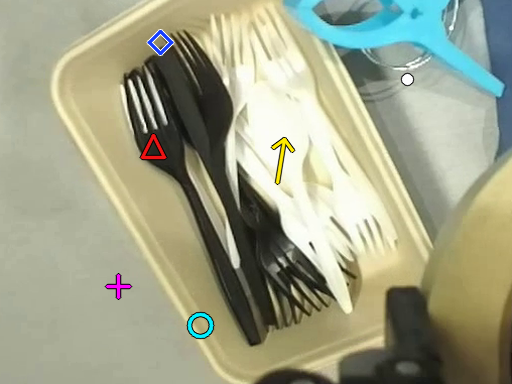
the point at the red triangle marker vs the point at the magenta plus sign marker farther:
The point at the magenta plus sign marker.
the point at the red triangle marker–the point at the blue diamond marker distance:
5.9 centimeters.
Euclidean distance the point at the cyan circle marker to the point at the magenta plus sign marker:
8.8 centimeters.
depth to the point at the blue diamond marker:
41.5 centimeters.
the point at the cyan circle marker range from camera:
43.5 centimeters.
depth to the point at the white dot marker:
40.9 centimeters.
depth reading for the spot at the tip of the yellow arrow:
42.1 centimeters.
